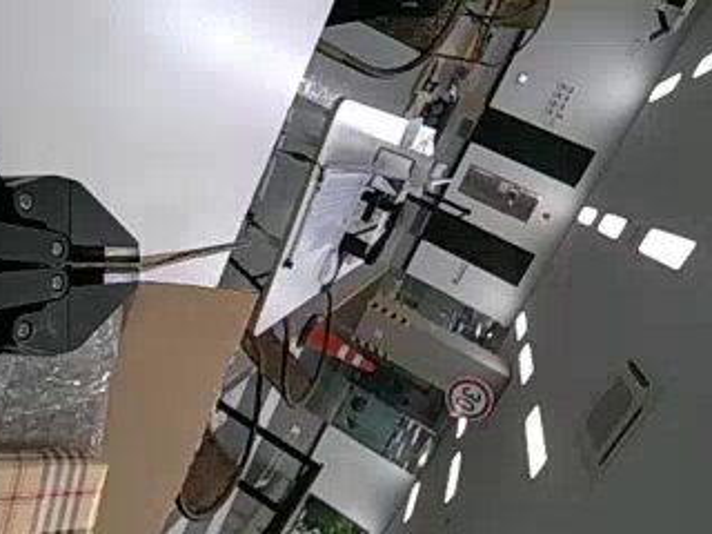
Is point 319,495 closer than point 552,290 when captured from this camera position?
No

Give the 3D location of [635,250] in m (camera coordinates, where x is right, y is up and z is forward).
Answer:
(3.103, 0.187, 5.492)

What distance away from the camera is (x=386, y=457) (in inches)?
412.19

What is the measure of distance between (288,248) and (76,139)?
2.583 ft

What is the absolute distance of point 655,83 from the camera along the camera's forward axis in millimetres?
8650

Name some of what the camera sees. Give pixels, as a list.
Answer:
- bubble wrap (50, 406)
- plaid box (43, 490)

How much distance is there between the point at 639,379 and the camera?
382.7cm

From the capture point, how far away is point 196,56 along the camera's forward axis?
0.357m

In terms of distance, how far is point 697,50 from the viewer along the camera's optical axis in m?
7.392

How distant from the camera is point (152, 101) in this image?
0.336m

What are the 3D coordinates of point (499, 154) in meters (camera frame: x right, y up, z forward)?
(2.770, 2.185, 9.467)

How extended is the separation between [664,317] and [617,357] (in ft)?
2.025

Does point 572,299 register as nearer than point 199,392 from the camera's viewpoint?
No

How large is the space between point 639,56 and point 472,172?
3.400 metres

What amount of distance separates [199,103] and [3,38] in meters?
0.167

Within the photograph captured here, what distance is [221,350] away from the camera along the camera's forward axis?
28.0cm

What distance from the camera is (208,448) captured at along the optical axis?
163.2cm

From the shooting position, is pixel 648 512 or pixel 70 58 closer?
pixel 70 58
